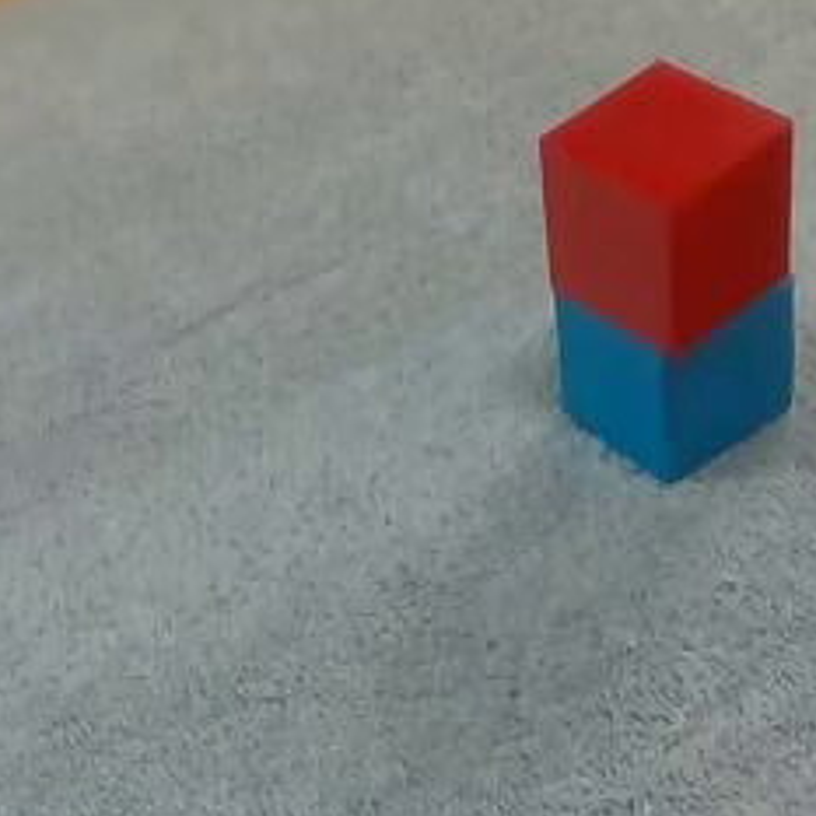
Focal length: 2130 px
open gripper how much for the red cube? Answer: About 2.1 inches, judging by the image.
